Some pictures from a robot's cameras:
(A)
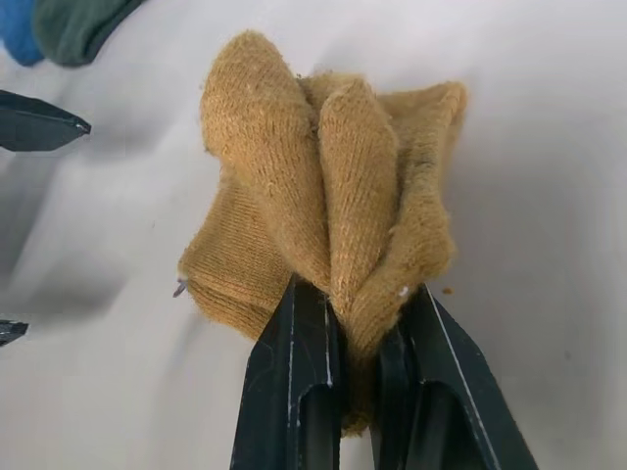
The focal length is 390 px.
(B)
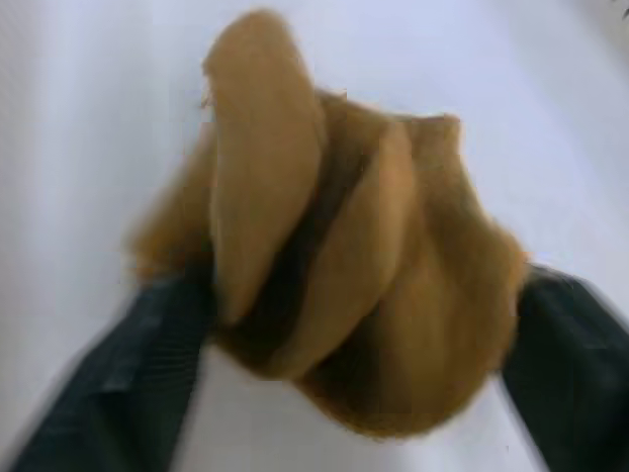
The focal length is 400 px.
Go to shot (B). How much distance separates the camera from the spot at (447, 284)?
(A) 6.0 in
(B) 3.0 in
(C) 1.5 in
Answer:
B
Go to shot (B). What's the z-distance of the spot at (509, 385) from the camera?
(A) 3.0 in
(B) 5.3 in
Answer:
A
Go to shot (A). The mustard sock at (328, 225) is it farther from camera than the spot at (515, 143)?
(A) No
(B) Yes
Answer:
A
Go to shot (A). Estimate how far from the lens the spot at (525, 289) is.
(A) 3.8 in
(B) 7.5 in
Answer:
A
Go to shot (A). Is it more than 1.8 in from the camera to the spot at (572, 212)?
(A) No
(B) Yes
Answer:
B
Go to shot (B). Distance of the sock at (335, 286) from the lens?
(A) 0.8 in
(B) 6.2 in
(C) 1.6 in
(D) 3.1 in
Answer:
D
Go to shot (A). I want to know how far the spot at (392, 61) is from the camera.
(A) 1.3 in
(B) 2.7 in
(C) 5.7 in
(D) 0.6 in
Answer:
C
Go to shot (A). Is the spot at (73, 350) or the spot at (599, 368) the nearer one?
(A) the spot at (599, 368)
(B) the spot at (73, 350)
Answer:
A
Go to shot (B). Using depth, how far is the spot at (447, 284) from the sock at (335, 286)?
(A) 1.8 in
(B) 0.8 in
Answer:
B
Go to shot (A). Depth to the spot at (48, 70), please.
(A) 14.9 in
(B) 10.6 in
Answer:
B
